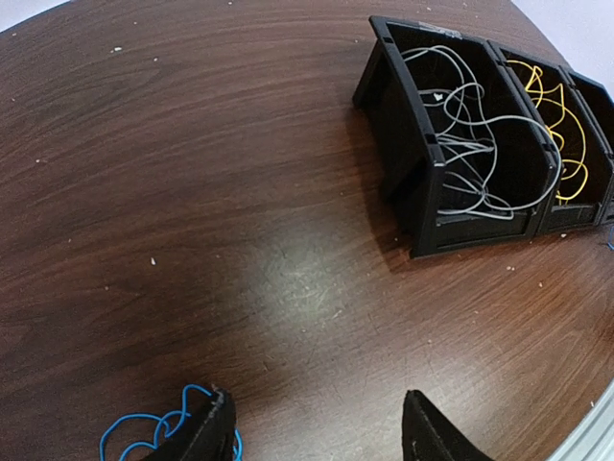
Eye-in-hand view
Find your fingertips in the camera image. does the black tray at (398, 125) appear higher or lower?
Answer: Higher
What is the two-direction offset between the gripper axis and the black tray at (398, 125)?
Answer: 5.6 centimetres to the right / 7.3 centimetres up
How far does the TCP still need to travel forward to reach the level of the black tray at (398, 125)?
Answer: Around 16.6 centimetres
